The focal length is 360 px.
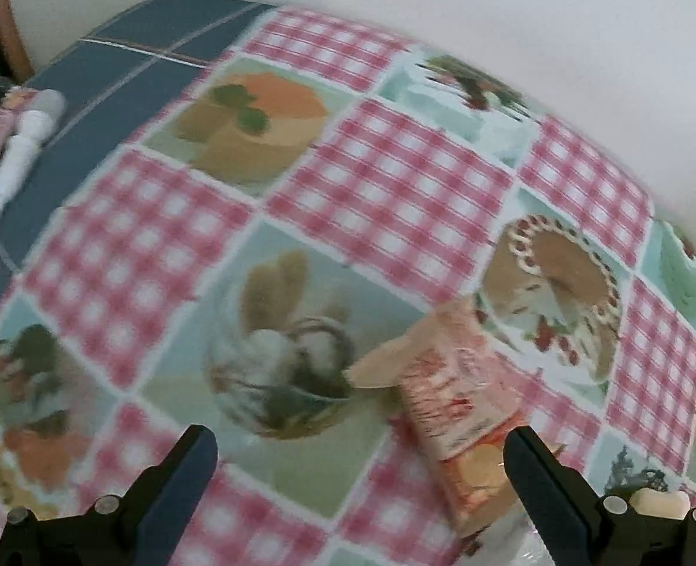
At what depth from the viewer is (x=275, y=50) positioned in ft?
0.836

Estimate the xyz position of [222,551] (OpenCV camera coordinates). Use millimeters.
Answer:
(-61, 124, 127)

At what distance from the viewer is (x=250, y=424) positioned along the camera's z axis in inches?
6.13

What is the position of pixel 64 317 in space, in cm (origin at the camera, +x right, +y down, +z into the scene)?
(-16.7, 1.4, 16.3)

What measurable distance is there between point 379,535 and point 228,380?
4.15 inches

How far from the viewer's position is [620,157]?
25.6cm

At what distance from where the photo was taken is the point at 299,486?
14.6 cm

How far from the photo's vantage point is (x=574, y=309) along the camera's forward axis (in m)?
0.200

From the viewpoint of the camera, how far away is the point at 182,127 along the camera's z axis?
0.743 feet

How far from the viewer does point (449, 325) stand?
5.93 inches

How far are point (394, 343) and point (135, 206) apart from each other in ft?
0.582

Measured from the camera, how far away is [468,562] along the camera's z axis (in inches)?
5.22

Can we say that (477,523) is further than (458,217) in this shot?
No

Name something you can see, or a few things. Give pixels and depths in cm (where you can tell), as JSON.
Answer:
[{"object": "orange-pink packet", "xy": [448, 407], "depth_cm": 13.5}, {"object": "clear wrapper", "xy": [518, 565]}]

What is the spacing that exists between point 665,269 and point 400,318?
248 mm

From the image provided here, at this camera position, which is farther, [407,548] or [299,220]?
[299,220]

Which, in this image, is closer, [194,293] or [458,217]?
[194,293]

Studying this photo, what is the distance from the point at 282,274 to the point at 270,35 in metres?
0.229
